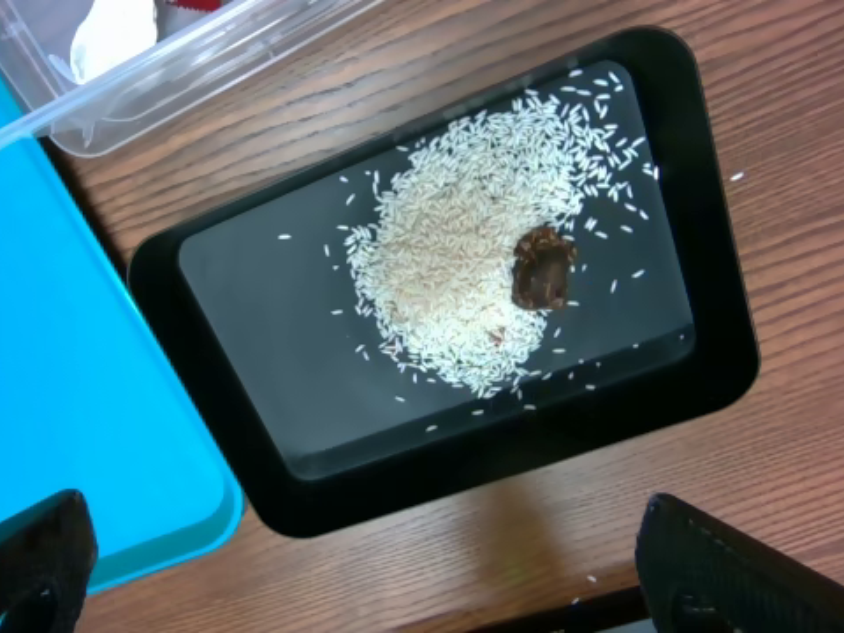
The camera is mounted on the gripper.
The approach-axis offset between the TCP and the rice grains at <456, 280> is 8.2 inches.
The z-distance from the camera to the black tray at <261, 475> is 13.3 inches.
